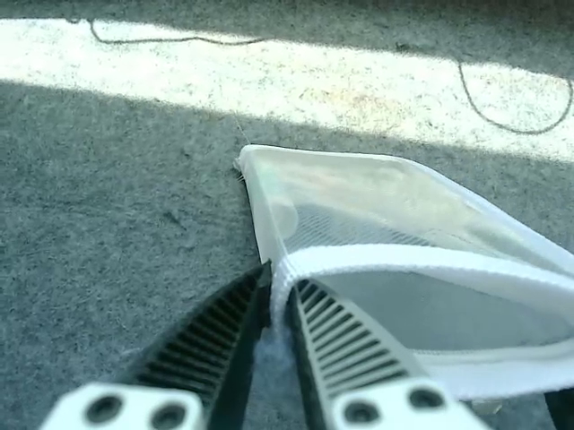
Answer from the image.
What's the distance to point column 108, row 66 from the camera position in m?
Around 0.329 metres.
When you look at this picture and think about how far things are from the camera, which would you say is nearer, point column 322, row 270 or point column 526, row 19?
That would be point column 322, row 270.
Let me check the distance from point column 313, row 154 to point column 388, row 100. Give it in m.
That's roughly 0.083 metres.
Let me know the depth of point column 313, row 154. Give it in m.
I'd say 0.312 metres.
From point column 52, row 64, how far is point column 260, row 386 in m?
They're about 0.297 metres apart.
